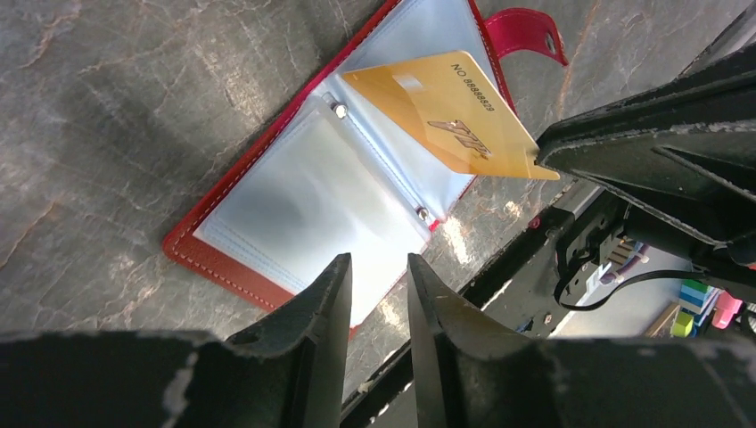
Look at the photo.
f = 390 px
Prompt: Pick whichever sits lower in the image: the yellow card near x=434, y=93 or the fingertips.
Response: The fingertips are lower in the image.

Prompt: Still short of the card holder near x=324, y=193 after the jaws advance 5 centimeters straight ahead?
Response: no

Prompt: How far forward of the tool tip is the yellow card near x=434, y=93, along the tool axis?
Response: Approx. 3 centimeters.

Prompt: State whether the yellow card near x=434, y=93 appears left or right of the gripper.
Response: It's right for the yellow card near x=434, y=93.

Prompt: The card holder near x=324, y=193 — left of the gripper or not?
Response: yes

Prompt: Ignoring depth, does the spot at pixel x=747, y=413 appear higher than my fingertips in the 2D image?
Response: No.

